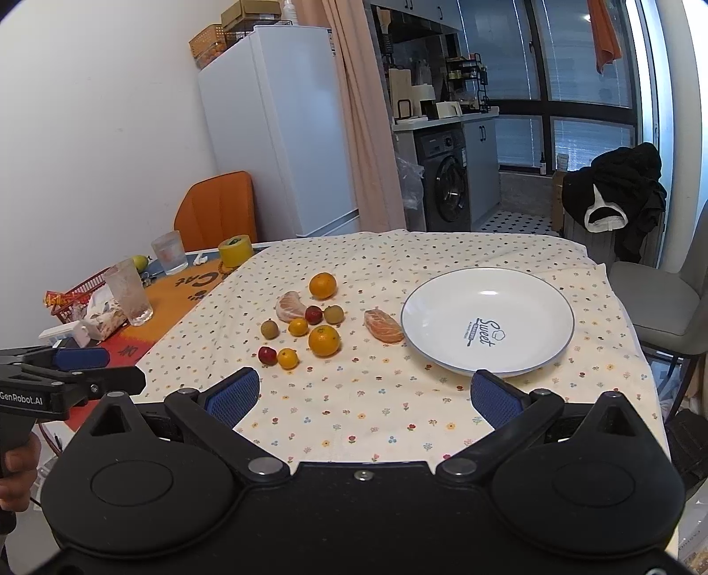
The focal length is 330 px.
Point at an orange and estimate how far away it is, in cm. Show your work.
Position in the image: (325, 340)
Endpoints: (317, 327), (331, 355)
Span in the image = √((331 - 317)² + (355 - 327)²) = 31 px
Physical span ≈ 3.8 cm
Depth = focal length × physical span / span in the image = 330 × 3.8 / 31 = 40.5 cm
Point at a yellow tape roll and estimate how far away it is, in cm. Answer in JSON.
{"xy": [234, 250], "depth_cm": 71.7}
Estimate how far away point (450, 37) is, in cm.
226.3
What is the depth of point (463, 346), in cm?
37.1
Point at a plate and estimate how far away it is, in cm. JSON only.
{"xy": [505, 322], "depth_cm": 39.2}
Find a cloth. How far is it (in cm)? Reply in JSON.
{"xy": [375, 402], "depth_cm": 32.5}
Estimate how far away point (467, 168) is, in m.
2.119
